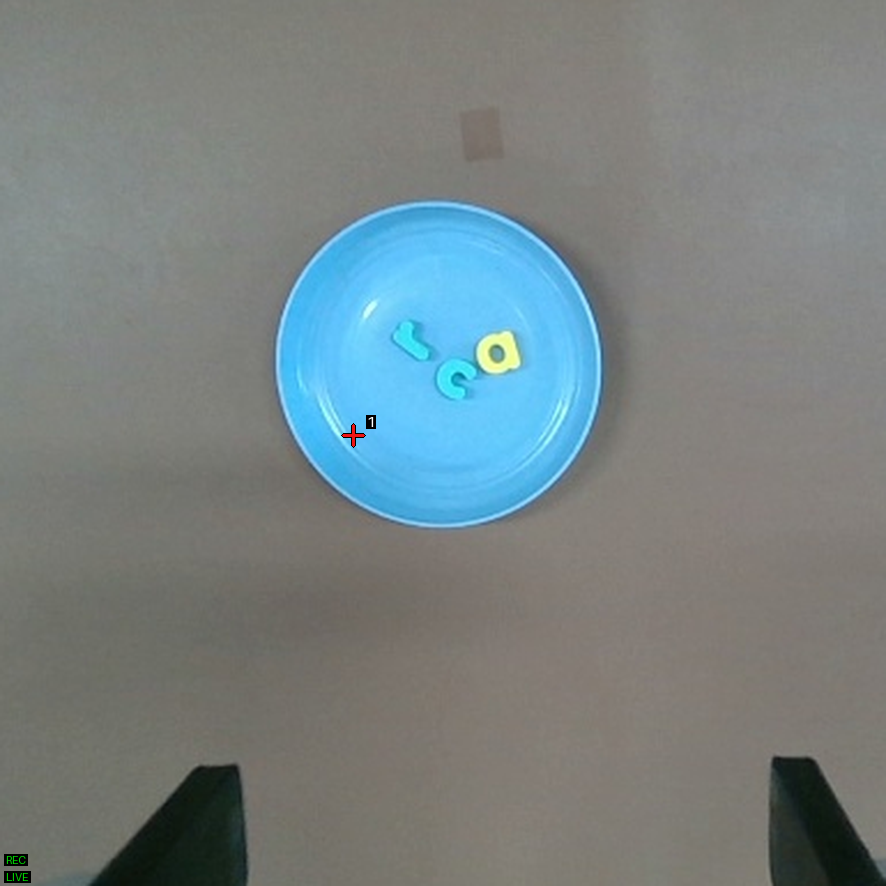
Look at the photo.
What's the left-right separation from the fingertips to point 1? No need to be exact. Left: 126 mm.
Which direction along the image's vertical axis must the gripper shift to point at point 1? Up.
